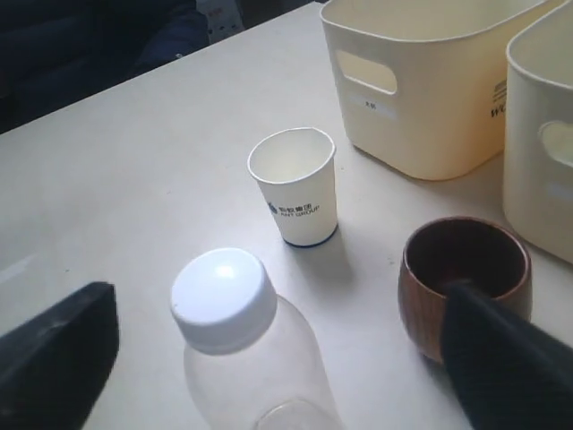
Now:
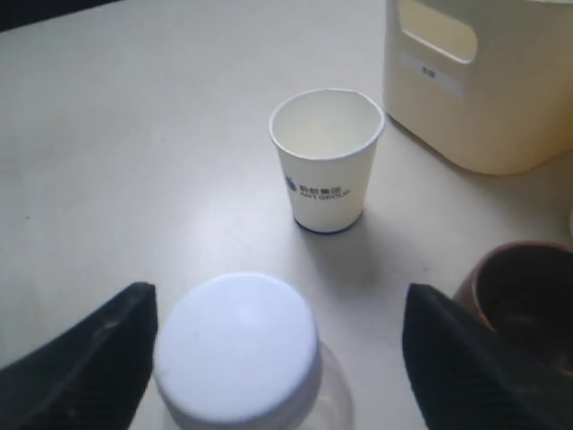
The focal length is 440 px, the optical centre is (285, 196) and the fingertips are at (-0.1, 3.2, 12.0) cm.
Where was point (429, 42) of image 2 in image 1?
[364, 82]
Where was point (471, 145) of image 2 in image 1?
[414, 158]
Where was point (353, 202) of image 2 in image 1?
[325, 216]
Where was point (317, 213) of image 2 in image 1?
[298, 229]
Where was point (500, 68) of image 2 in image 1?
[416, 94]
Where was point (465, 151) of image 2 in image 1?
[412, 164]
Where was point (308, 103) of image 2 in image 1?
[277, 142]
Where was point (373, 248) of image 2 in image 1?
[349, 252]
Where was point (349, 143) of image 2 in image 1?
[311, 167]
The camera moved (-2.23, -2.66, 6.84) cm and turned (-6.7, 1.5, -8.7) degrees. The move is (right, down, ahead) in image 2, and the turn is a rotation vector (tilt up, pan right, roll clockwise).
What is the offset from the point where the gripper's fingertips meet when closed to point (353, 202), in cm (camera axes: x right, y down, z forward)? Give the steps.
In image 1: (325, 216)
Lens distortion: small
Corrected for the turn = (325, 216) rotated by (6.7, -1.5, 8.7) degrees = (314, 170)
Parallax in x = 314 - 353 = -39 px
Pixels from centre = 314 - 285 = 29 px
Depth = (focal length * move right - pixels from centre * move ahead) / parallax = (440 * (-2.23) - 29 * 6.84) / (-39) = (-981.2 - 198.36) / (-39) = -1179.56 / (-39) = 30.2 cm
Right of the camera = (x - centre x) * depth / focal length = (353 - 285) * 30.2 / 440 = 4.7 cm
Down from the camera = (y - centre y) * depth / focal length = (202 - 196) * 30.2 / 440 = 0.4 cm
From the fingertips = (right, down, depth) - fingertips = (4.7, 0.4, 30.2) - (-0.1, 3.2, 12.0) = (4.8, -2.8, 18.2) cm
Is that point where the fingertips would close? no
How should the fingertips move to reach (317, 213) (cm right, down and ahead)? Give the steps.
In image 1: (298, 229)
Lens distortion: small
Corrected for the turn = (298, 229) rotated by (6.7, -1.5, 8.7) degrees = (285, 178)
Parallax in y = 178 - 213 = -35 px
Pixels from centre = 178 - 196 = -18 px
Depth = (focal length * move down - pixels from centre * move ahead) / parallax = (440 * (-2.66) - (-18) * 6.84) / (-35) = (-1170.4 - (-123.12)) / (-35) = -1047.28 / (-35) = 29.9 cm
Right of the camera = (x - centre x) * depth / focal length = (317 - 285) * 29.9 / 440 = 2.2 cm
Down from the camera = (y - centre y) * depth / focal length = (213 - 196) * 29.9 / 440 = 1.2 cm
From the fingertips = (right, down, depth) - fingertips = (2.2, 1.2, 29.9) - (-0.1, 3.2, 12.0) = (2.3, -2.0, 17.9) cm
Is that point where the fingertips would close? no
